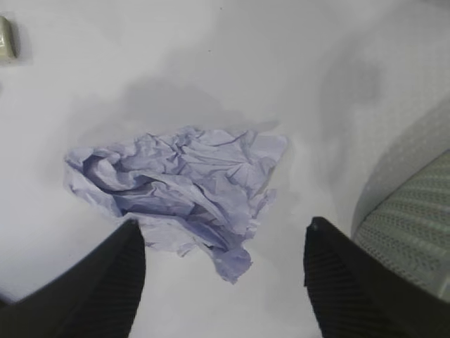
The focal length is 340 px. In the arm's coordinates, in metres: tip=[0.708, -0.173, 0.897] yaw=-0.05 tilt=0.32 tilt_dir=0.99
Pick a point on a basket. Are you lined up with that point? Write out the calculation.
Basket: pixel (415, 224)
Spot straight below the gripper: (195, 174)
Error right in the picture ≈ 0.110 m
Error up in the picture ≈ -0.021 m
Picture right, in the arm's axes = (cos(yaw), sin(yaw)) = (cos(-0.05), sin(-0.05)) = (0.999, -0.050)
Picture up, in the arm's axes = (-sin(yaw), cos(yaw)) = (0.050, 0.999)
Move = error right · picture right + error up · picture up = 0.110 · (0.999, -0.050) + (-0.021) · (0.050, 0.999) = (0.109, -0.026) m
Target = tip + move = (0.708, -0.173) + (0.109, -0.026) = (0.817, -0.199) m
Distance to move = √(0.109² + (-0.026)²) = 0.112 m
Lined up (within 0.02 m)? 0.112 ≥ 0.02, so no
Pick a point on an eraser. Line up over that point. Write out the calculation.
Eraser: pixel (6, 38)
Spot straight below the gripper: (195, 174)
Error right in the picture ≈ -0.101 m
Error up in the picture ≈ 0.078 m
Picture right, in the arm's axes = (cos(yaw), sin(yaw)) = (cos(-0.05), sin(-0.05)) = (0.999, -0.050)
Picture up, in the arm's axes = (-sin(yaw), cos(yaw)) = (0.050, 0.999)
Move = error right · picture right + error up · picture up = -0.101 · (0.999, -0.050) + 0.078 · (0.050, 0.999) = (-0.097, 0.083) m
Target = tip + move = (0.708, -0.173) + (-0.097, 0.083) = (0.611, -0.090) m
Distance to move = √((-0.097)² + 0.083²) = 0.128 m
Lined up before moving (within 0.02 m)? 0.128 ≥ 0.02, so no
